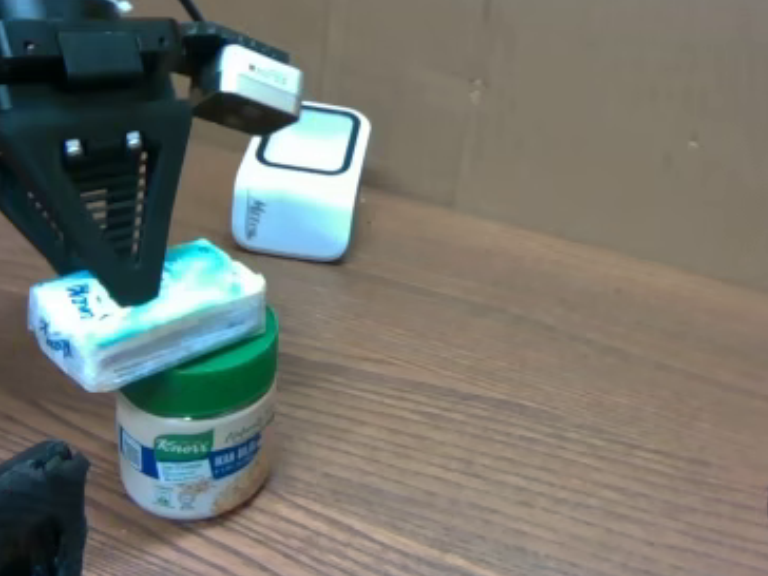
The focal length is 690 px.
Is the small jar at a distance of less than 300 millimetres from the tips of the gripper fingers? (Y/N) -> Y
